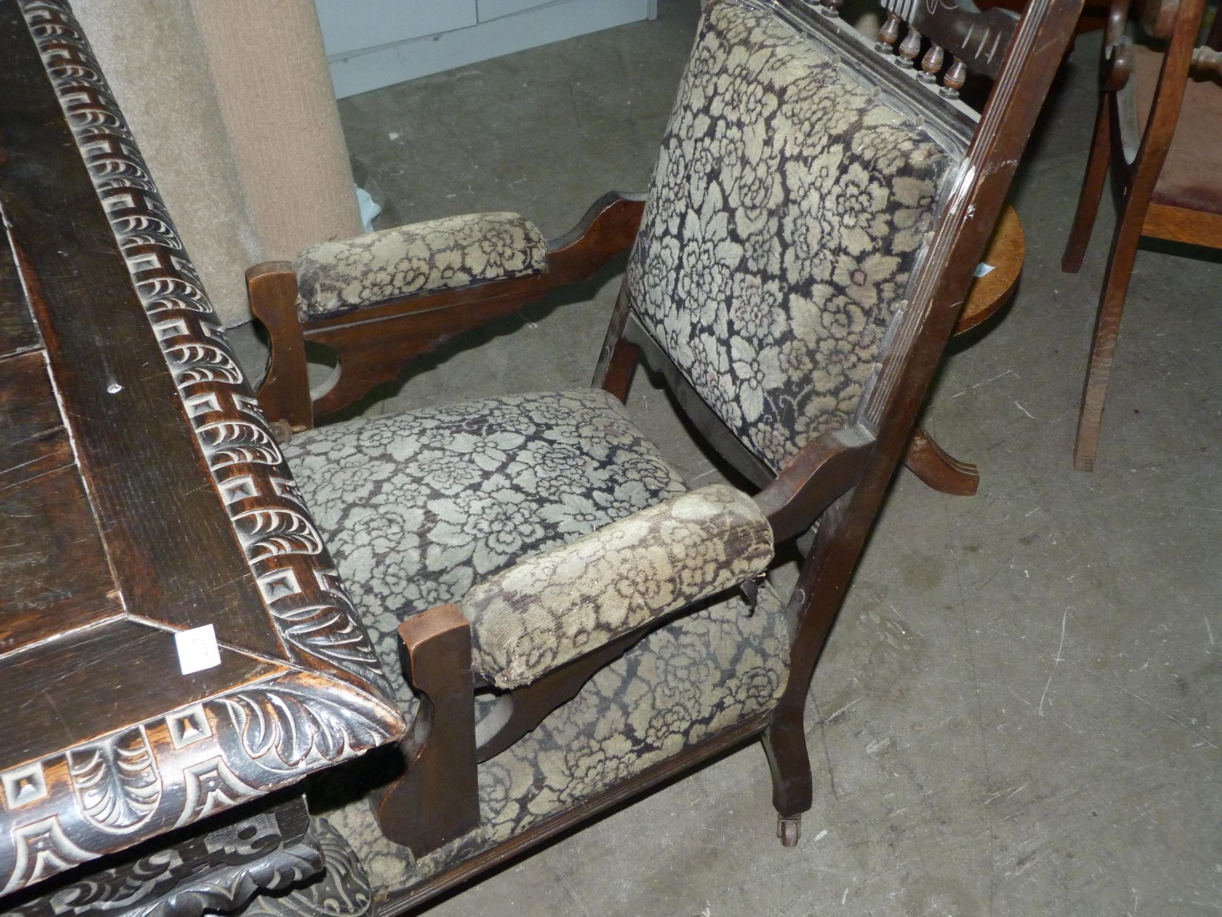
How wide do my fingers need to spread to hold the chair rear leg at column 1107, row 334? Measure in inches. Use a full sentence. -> Side to side, the width of the chair rear leg at column 1107, row 334 is about 1.3 in.
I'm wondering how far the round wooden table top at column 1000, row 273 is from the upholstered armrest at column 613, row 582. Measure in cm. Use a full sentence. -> The segment joining the upholstered armrest at column 613, row 582 and the round wooden table top at column 1000, row 273 has a length of 98.4 cm.
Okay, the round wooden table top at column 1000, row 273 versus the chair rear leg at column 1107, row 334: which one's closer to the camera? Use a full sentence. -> Checking the round wooden table top at column 1000, row 273 against the chair rear leg at column 1107, row 334, the one with less depth is the round wooden table top.
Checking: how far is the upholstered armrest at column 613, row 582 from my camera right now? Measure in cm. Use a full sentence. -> The distance from the camera to the upholstered armrest at column 613, row 582 is 147.9 cm.
